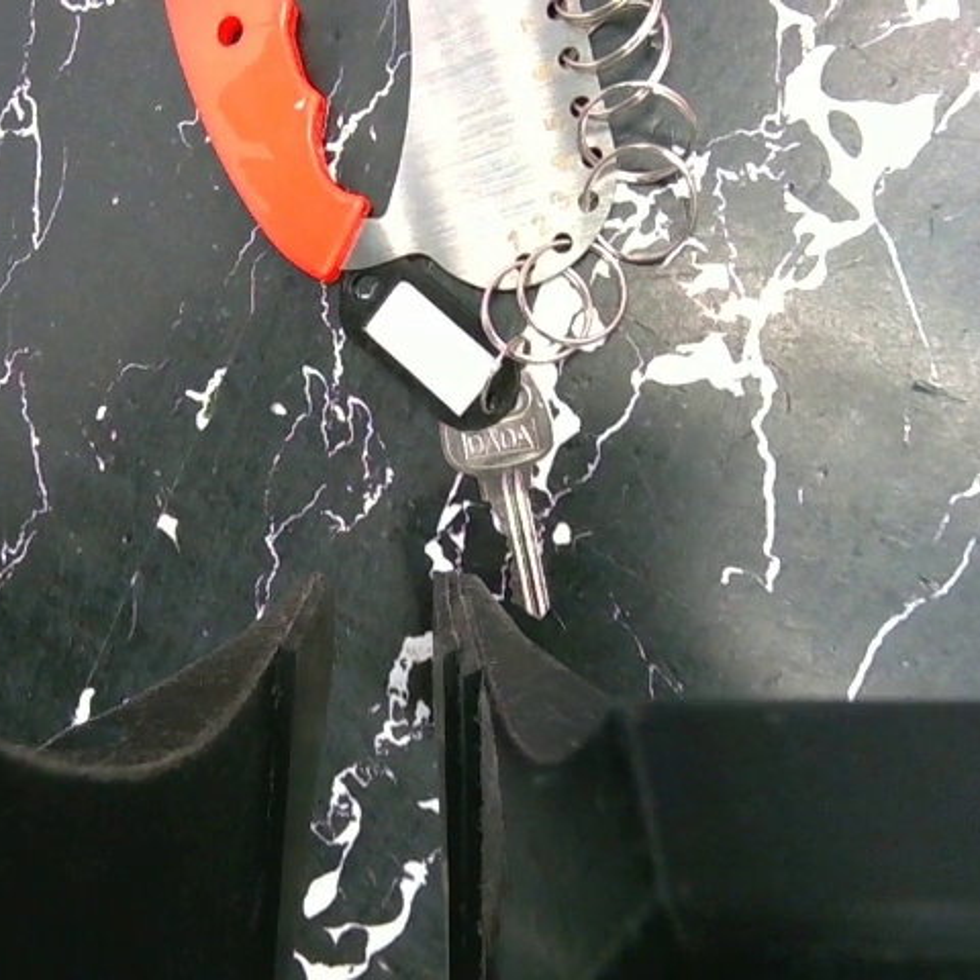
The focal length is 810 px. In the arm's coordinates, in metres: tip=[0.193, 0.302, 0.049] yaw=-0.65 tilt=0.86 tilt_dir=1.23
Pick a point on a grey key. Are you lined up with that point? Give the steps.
Grey key: pixel (499, 454)
Spot straight below the gripper: (438, 561)
Error right in the picture: about 0.014 m
Error up in the picture: about 0.024 m
Picture right, in the arm's axes = (cos(yaw), sin(yaw)) = (cos(-0.65), sin(-0.65)) = (0.796, -0.605)
Picture up, in the arm's axes = (-sin(yaw), cos(yaw)) = (0.605, 0.796)
Move = error right * picture right + error up * picture up = 0.014 * (0.796, -0.605) + 0.024 * (0.605, 0.796) = (0.026, 0.011) m
Target = tip + move = (0.193, 0.302) + (0.026, 0.011) = (0.219, 0.313) m
Length of the move = sqrt(0.026^2 + 0.011^2) = 0.028 m
Lined up (within 0.02 m)? 0.028 >= 0.02, so no
